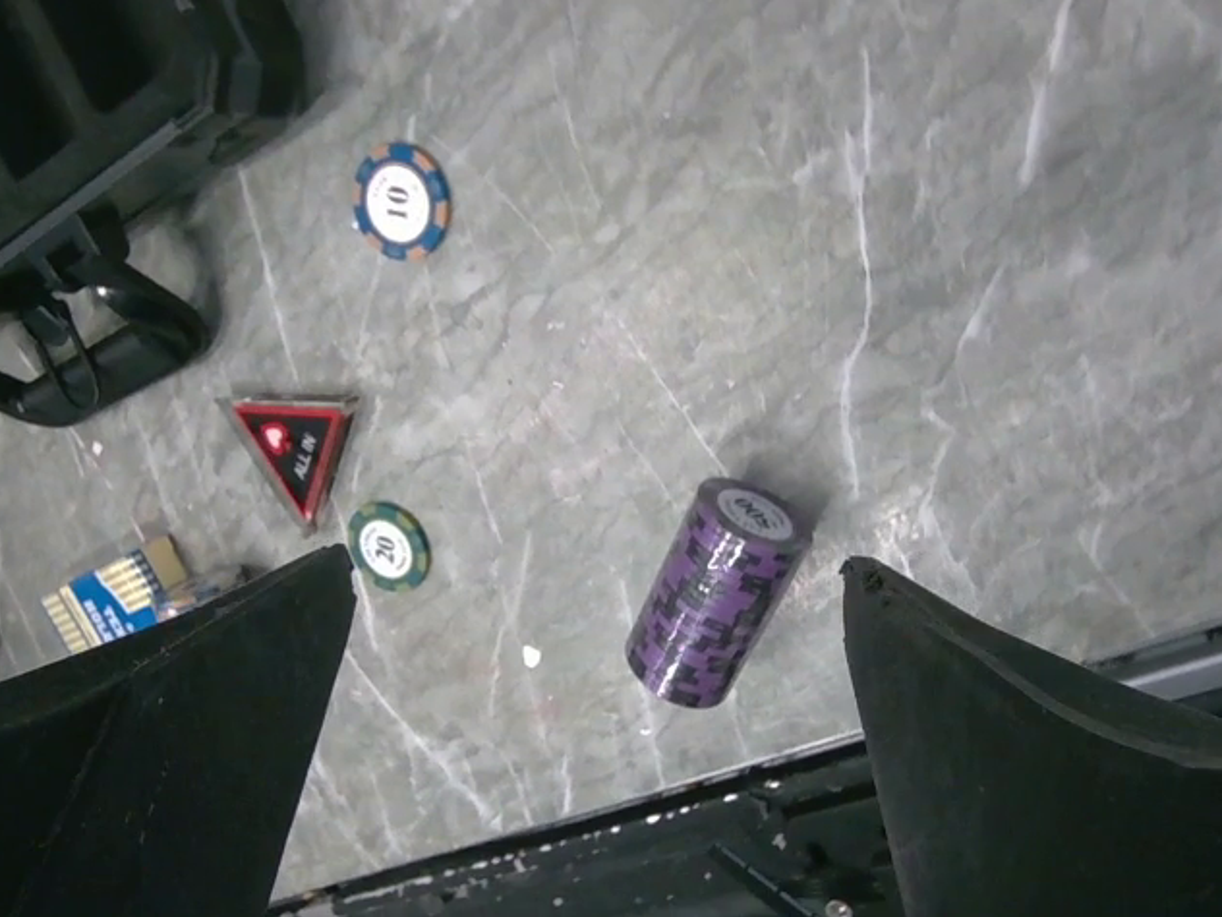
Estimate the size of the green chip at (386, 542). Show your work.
Physical size ≈ 3.9 cm
Endpoints: (360, 511), (421, 582)
Size in pixels = √((421 − 360)² + (582 − 511)²) = 94 px
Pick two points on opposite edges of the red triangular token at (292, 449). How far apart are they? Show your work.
Physical size ≈ 4.9 cm
Endpoints: (292, 399), (292, 511)
Size in pixels = 511 − 399 = 112 px
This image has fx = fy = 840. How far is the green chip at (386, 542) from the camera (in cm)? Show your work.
Depth = focal length × physical size / size in pixels = 840 × 3.9 / 94 = 34.9 cm
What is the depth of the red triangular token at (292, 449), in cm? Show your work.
Depth = focal length × physical size / size in pixels = 840 × 4.9 / 112 = 36.8 cm
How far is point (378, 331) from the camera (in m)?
0.323
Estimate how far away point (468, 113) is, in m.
0.281
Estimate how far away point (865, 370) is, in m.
0.259
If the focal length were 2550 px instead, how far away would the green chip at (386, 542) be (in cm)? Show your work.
Depth = focal length × physical size / size in pixels = 2550 × 3.9 / 94 = 105.8 cm
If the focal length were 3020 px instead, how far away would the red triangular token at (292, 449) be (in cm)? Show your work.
Depth = focal length × physical size / size in pixels = 3020 × 4.9 / 112 = 132.1 cm
